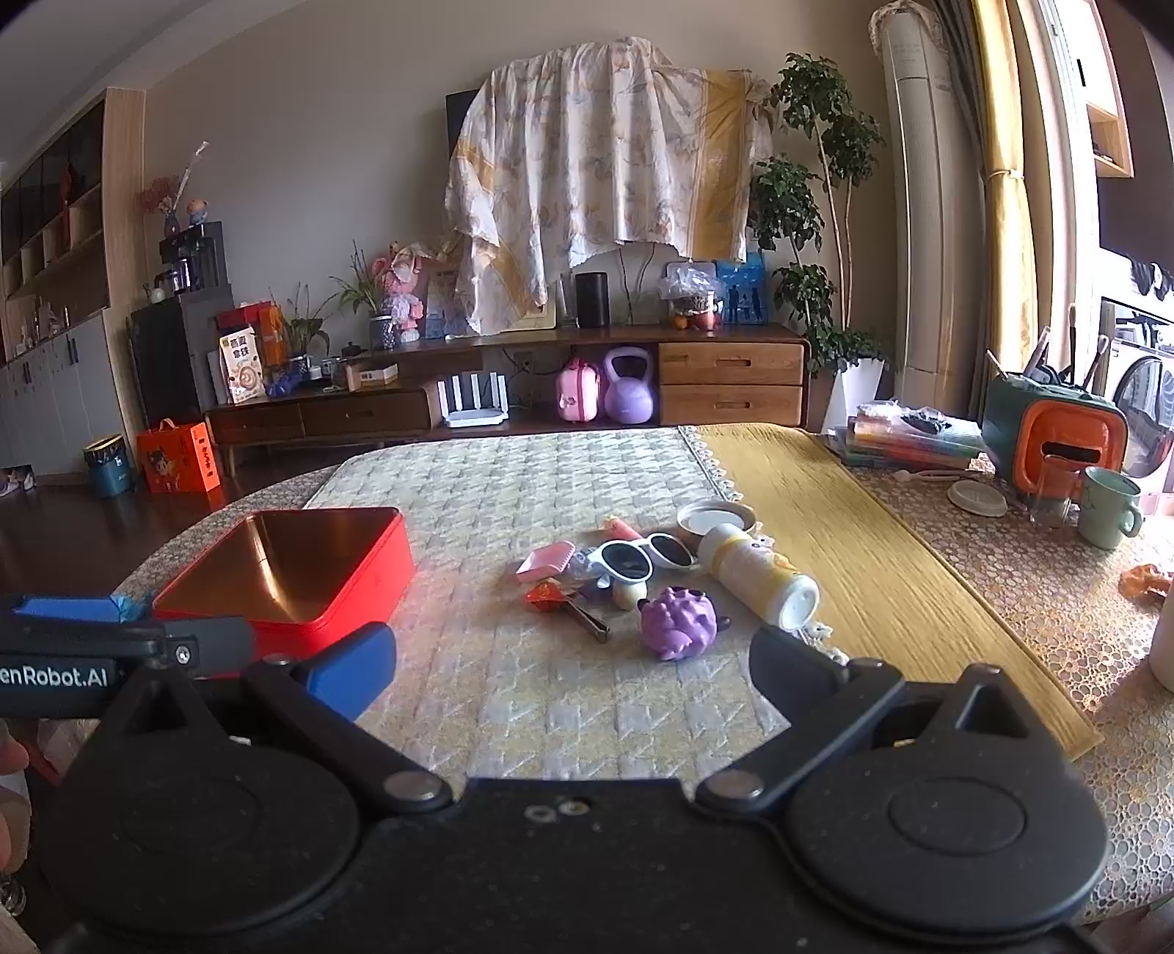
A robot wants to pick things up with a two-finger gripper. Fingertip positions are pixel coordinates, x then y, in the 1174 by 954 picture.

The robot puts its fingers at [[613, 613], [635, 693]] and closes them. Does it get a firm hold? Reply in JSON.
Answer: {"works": false, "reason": "misses"}

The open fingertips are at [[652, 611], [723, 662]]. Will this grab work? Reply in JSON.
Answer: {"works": true}

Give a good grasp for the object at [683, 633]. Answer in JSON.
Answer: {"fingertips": [[625, 635], [729, 638]]}

